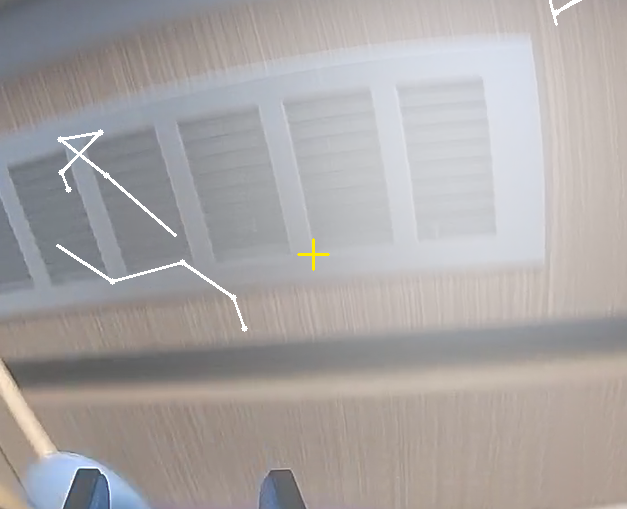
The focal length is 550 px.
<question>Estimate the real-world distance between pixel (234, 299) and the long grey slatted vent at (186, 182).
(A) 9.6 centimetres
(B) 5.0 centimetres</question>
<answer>B</answer>
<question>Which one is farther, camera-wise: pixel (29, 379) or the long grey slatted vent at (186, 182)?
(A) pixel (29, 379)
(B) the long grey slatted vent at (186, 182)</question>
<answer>A</answer>
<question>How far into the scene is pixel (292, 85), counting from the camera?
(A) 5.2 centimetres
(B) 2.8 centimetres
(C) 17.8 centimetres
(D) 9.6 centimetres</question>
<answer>C</answer>
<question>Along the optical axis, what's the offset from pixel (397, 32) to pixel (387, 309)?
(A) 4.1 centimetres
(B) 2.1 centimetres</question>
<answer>A</answer>
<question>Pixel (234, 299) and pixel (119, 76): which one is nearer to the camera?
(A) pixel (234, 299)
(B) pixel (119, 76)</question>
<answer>B</answer>
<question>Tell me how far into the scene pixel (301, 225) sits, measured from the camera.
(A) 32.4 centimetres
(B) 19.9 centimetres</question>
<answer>B</answer>
